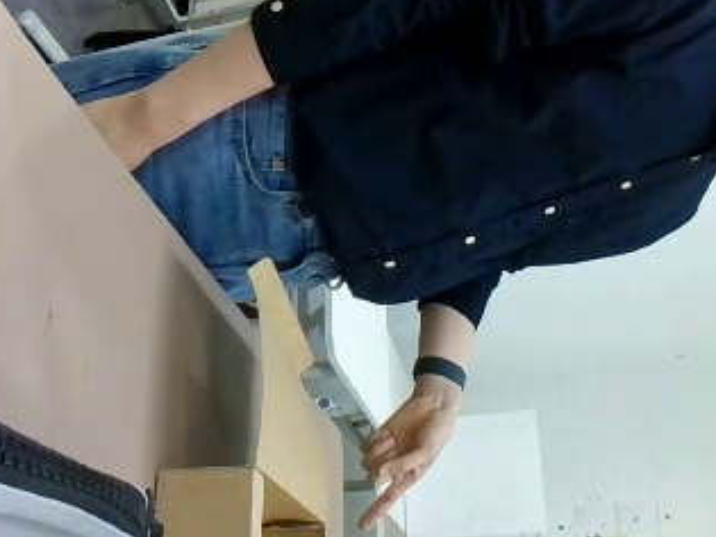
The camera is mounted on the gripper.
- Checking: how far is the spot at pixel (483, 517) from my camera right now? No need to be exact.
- roughly 2.4 metres
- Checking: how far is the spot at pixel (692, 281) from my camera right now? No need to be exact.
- roughly 2.9 metres
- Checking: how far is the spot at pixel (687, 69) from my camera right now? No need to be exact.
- roughly 0.8 metres
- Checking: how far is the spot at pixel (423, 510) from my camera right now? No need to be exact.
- roughly 2.5 metres
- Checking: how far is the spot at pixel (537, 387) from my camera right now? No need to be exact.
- roughly 3.7 metres
